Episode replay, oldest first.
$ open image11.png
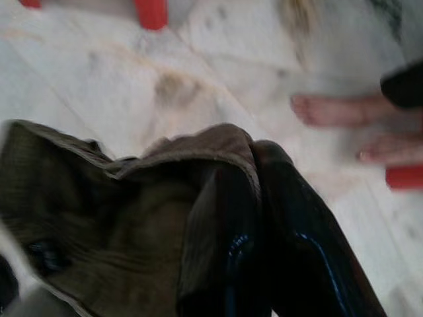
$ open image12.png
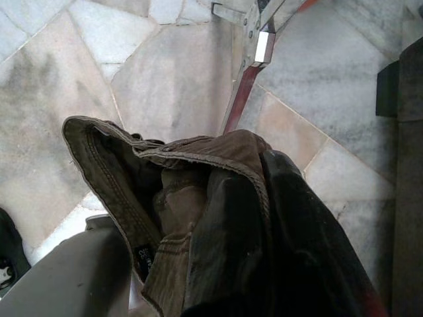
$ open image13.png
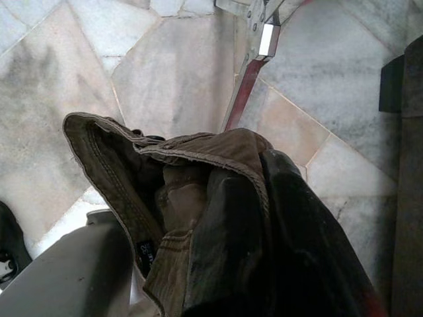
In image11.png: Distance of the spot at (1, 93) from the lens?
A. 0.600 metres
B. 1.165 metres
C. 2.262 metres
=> A
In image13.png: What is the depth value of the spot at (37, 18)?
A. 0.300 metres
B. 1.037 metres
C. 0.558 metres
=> C
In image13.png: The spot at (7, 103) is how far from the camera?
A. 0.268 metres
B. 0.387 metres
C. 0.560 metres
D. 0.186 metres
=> C
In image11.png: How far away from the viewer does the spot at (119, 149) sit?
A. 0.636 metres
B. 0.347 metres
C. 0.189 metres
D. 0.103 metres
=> A
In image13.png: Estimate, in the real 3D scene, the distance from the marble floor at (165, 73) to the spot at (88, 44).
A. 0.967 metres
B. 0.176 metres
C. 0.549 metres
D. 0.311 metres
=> B
